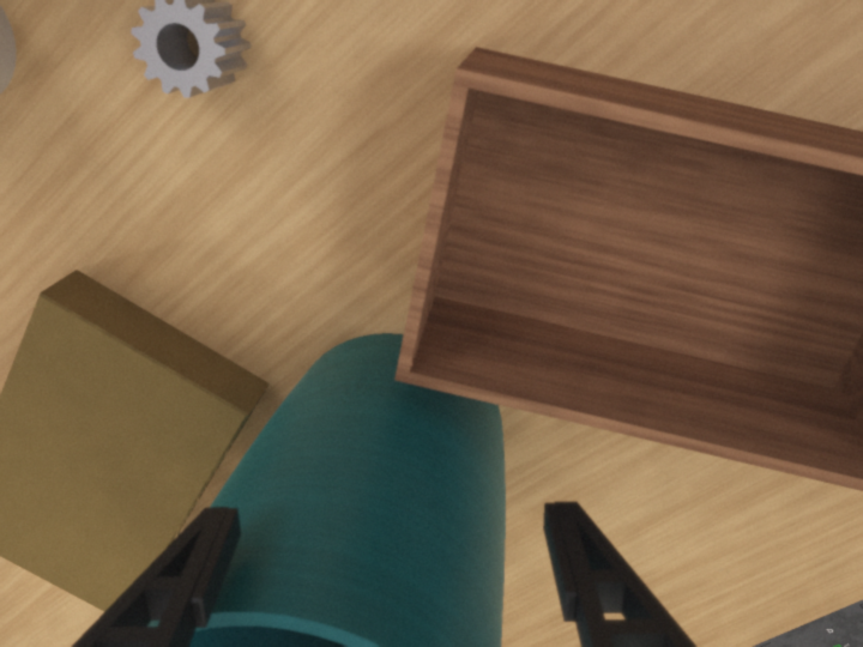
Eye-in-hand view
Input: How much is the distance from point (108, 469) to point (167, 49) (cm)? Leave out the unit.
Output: 15
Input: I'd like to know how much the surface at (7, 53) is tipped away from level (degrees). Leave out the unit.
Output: 90
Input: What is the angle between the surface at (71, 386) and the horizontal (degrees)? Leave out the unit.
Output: 0
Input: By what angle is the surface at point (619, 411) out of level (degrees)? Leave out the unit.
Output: 90
